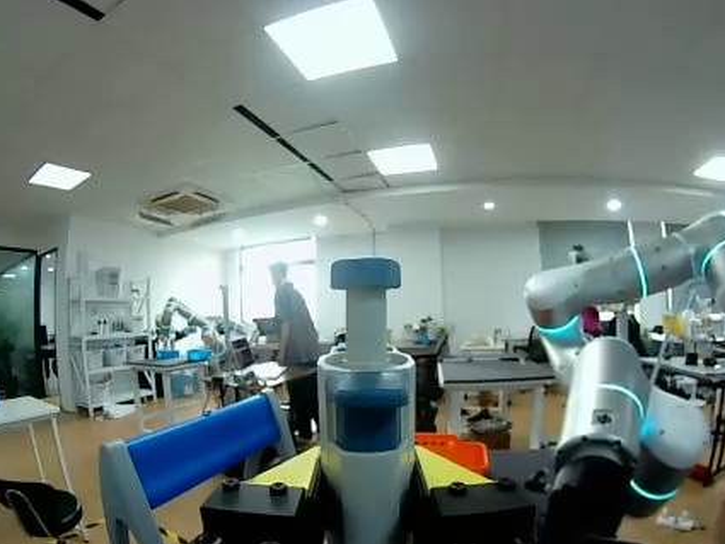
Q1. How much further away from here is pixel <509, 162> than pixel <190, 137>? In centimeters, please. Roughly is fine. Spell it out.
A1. eighty-four centimetres

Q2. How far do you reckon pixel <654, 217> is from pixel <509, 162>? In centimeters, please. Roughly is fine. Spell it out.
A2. three hundred twenty-eight centimetres

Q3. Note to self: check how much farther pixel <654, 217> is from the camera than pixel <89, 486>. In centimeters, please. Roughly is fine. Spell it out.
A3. two hundred seventy-eight centimetres

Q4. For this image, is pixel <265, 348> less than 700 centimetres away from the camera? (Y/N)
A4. Y

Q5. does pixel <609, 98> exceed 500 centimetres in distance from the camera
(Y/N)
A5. N

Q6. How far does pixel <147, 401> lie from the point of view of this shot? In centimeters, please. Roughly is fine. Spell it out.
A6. four hundred five centimetres

